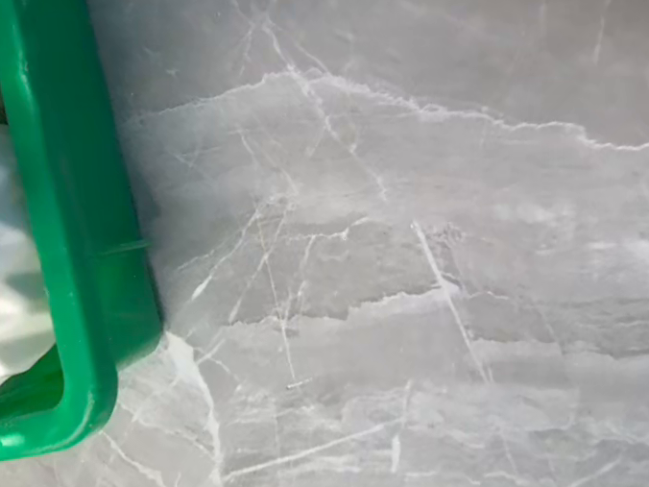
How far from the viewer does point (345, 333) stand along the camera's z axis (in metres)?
0.224

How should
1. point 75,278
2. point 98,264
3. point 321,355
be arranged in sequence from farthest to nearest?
point 321,355 > point 98,264 > point 75,278

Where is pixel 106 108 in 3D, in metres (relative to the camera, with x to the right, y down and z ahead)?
(-0.084, -0.049, 0.238)

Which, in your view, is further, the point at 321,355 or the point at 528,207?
the point at 321,355

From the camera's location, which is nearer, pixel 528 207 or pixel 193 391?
pixel 528 207

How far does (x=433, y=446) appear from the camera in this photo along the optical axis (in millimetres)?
218

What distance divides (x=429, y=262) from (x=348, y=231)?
0.093 feet

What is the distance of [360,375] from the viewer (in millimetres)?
224

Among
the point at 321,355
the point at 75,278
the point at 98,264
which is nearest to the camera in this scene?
the point at 75,278

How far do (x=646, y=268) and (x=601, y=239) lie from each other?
0.014m

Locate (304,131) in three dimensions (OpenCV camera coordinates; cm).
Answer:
(-0.8, -3.7, 22.3)

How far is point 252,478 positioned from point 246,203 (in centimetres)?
9.2

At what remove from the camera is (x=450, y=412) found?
0.708 ft

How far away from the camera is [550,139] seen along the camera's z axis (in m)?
0.200

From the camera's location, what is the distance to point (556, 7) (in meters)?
0.196

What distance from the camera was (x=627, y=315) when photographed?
198 millimetres

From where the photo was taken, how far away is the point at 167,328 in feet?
0.805

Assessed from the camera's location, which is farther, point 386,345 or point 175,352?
point 175,352

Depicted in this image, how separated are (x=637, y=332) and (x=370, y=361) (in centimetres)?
8.1

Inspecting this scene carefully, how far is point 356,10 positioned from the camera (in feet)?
0.701

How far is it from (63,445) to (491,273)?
0.137m

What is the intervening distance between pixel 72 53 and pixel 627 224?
0.622 feet

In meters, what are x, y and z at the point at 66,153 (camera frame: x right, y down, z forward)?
(-0.079, -0.026, 0.191)
